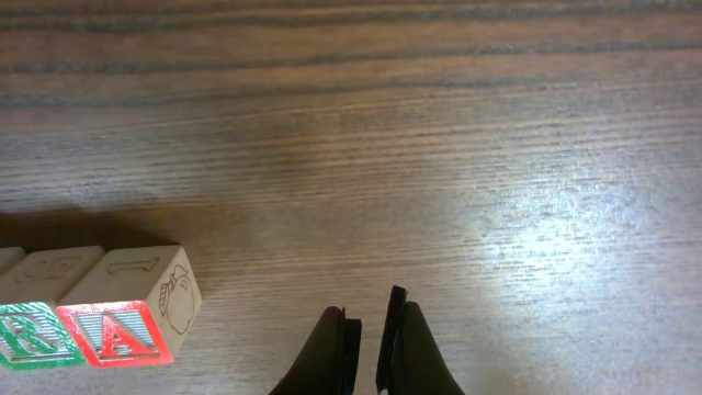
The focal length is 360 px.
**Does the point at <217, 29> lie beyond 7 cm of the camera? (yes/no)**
yes

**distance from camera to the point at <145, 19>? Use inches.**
4.0 in

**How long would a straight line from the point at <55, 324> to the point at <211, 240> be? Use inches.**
2.1 in

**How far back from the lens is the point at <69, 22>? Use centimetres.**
10.2 cm

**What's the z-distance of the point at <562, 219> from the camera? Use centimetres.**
13.5 cm

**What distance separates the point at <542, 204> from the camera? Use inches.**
5.2 in

